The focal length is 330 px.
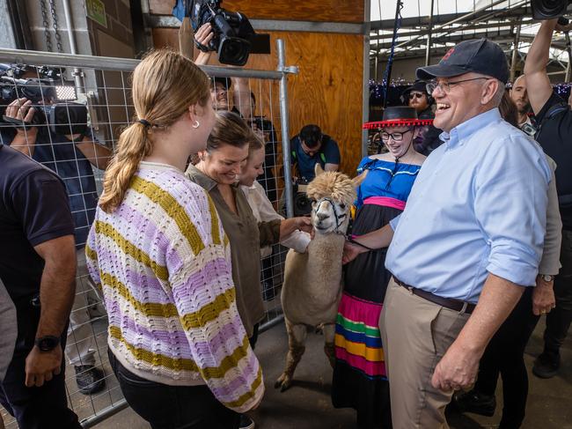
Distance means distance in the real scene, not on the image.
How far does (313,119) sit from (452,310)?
3.32 m

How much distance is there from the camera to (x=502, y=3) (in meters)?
8.65

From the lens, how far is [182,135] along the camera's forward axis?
3.05 ft

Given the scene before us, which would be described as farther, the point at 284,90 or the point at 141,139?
the point at 284,90

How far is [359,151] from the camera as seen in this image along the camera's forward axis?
444 centimetres

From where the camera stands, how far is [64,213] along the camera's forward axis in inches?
49.4

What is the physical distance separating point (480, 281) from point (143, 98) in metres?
1.26

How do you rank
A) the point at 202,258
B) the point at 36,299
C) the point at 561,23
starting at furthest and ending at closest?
the point at 561,23, the point at 36,299, the point at 202,258

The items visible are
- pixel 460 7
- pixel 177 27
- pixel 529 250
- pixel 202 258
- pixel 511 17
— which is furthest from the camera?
pixel 460 7

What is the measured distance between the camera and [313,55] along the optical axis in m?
4.04

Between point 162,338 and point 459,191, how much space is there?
109 cm

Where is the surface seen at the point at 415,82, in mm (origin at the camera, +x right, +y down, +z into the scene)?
(1422, -1446, 3609)

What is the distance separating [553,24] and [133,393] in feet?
8.99

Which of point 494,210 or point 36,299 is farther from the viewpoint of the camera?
point 36,299

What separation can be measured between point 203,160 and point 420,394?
135cm

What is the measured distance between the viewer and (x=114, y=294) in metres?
1.01

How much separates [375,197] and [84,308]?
211 cm

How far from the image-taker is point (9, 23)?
2.81 metres

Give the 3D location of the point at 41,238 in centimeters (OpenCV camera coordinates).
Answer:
(-90, 9, 121)

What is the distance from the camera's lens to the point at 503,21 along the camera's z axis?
9508mm

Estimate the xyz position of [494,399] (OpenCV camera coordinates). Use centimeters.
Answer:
(131, 116, 207)

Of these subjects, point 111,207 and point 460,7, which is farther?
point 460,7

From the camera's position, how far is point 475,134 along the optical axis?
121 centimetres
